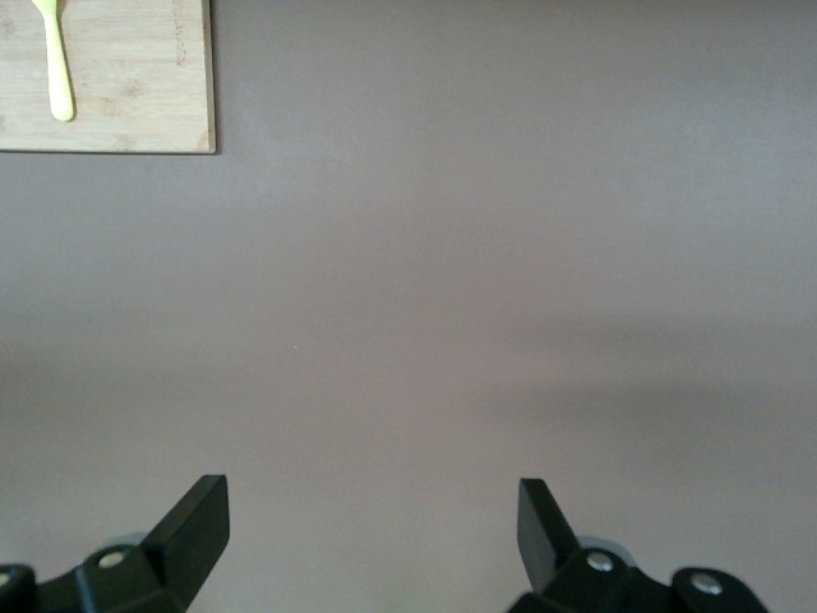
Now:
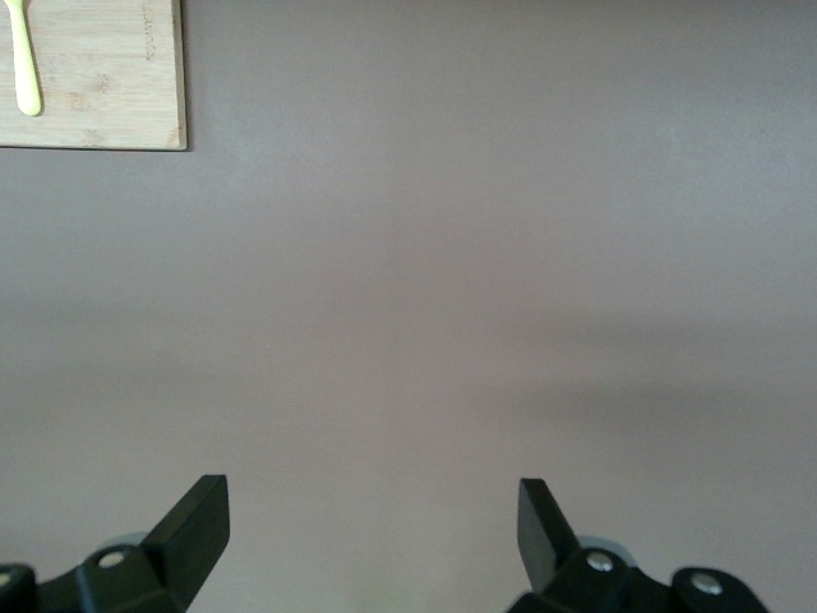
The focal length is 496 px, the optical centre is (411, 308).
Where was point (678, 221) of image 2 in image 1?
[706, 220]
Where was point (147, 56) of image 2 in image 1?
[177, 61]
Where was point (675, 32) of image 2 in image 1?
[704, 30]
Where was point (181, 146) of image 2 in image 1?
[211, 149]
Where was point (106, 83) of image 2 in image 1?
[137, 88]
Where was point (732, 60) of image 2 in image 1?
[761, 58]
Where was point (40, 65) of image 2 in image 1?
[73, 72]
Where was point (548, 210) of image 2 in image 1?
[575, 209]
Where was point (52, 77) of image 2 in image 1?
[85, 83]
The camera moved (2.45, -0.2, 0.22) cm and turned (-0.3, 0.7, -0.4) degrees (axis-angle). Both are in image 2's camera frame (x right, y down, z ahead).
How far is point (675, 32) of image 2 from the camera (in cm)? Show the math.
Match in image 1: (704, 30)
Lens distortion: small
With the camera's turn undone = (704, 30) rotated by (0.3, -0.7, 0.4) degrees = (699, 31)
Disparity in x = 699 - 675 = 24 px
Pixels from centre = 699 - 411 = 288 px
Depth = (focal length · move right - pixels from centre · move ahead) / disparity = (496 · 2.45 - 288 · 0.22) / 24 = (1215.2 - 63.36) / 24 = 1151.84 / 24 = 48.0 cm
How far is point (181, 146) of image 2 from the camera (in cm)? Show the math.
Match in image 1: (211, 149)
Lens distortion: small
With the camera's turn undone = (211, 149) rotated by (0.3, -0.7, 0.4) degrees = (205, 144)
Disparity in x = 205 - 181 = 24 px
Pixels from centre = 205 - 411 = -206 px
Depth = (focal length · move right - pixels from centre · move ahead) / disparity = (496 · 2.45 - (-206) · 0.22) / 24 = (1215.2 - (-45.32)) / 24 = 1260.52 / 24 = 52.5 cm
